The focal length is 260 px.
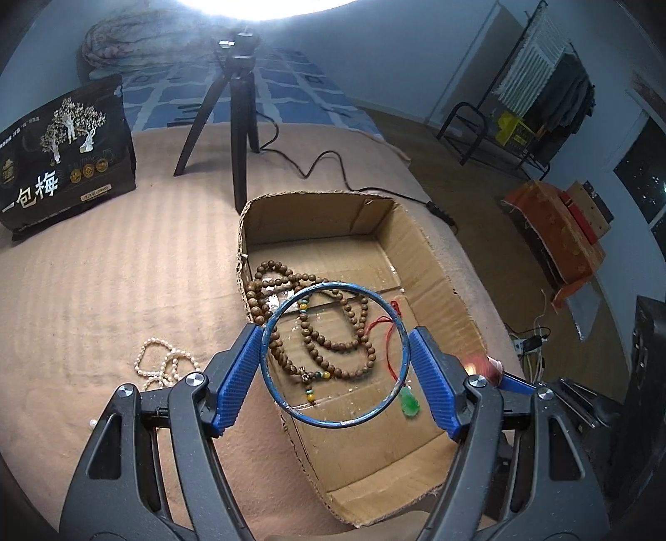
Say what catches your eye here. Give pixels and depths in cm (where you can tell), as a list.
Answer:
- blue bangle (335, 354)
- cardboard box (409, 253): 26.7 cm

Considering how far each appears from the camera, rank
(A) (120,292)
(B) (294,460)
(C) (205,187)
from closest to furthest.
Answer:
(B) (294,460) < (A) (120,292) < (C) (205,187)

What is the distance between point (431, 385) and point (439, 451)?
0.15 meters

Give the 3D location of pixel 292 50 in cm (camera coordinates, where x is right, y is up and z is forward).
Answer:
(-21.7, 114.0, 101.9)

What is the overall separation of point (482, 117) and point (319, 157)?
1522mm

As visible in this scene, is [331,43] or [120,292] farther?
[331,43]

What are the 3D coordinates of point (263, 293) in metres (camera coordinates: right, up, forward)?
(-0.062, -0.028, 0.221)

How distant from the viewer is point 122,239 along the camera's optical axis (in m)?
0.21

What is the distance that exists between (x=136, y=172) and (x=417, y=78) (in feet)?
6.20

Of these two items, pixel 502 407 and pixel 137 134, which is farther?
pixel 137 134

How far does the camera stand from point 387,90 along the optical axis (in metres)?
1.50

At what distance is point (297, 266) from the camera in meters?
0.25

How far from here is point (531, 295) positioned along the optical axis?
94.7cm

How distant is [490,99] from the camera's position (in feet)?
4.92

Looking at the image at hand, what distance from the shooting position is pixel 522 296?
91.1cm

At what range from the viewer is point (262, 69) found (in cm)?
67.6

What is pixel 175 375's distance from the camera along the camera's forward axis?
162mm

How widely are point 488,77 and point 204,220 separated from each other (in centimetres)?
234.8
